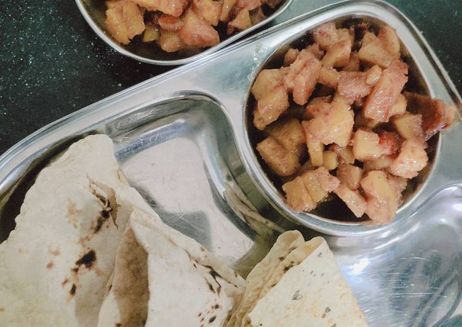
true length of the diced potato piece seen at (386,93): 3.2 cm
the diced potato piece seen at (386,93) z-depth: 33.0 cm
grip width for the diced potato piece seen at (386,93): 1.4 cm
